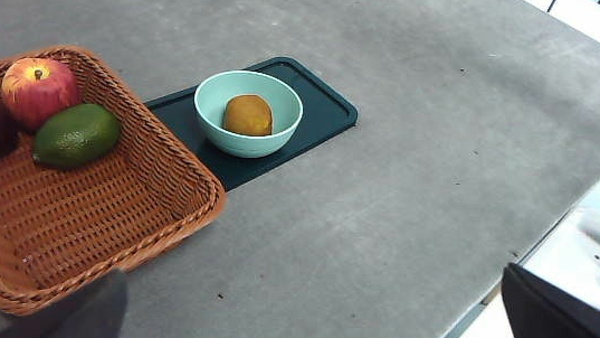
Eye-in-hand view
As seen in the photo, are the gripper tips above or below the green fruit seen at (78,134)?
Below.

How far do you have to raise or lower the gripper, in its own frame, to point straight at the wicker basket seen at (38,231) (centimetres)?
14.9 centimetres down.

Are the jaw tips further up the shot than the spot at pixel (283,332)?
Yes.

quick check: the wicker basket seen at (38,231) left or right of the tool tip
Left.

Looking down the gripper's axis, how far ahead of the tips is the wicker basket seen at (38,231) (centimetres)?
Roughly 29.8 centimetres.

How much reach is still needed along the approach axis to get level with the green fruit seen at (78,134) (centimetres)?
Roughly 35.6 centimetres.

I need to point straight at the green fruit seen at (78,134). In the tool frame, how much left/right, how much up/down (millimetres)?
227 millimetres left; 77 millimetres down.

